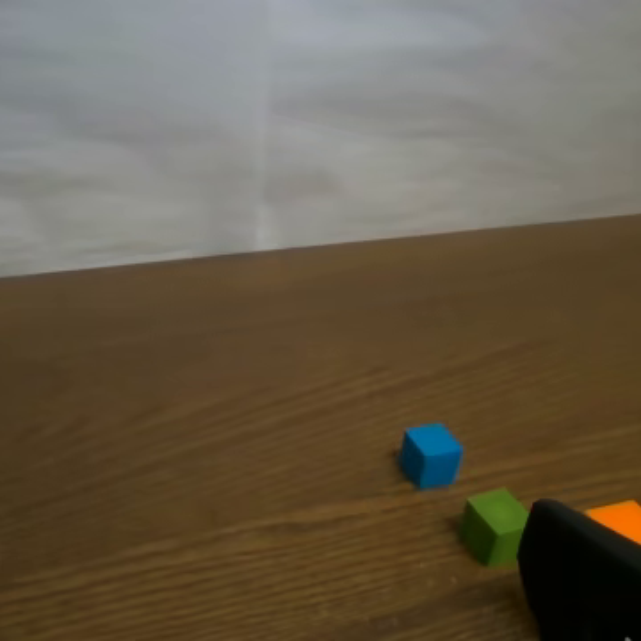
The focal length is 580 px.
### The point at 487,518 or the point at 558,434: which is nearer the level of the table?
point at 558,434

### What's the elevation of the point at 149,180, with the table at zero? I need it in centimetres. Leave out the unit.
9.4

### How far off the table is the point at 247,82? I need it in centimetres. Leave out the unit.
19.0

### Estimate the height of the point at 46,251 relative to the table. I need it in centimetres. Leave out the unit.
2.3

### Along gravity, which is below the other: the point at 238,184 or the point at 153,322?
point at 153,322

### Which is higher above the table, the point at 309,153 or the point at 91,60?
point at 91,60

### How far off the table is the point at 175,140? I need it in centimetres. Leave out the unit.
13.4

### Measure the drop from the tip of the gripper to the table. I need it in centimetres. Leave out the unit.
18.2

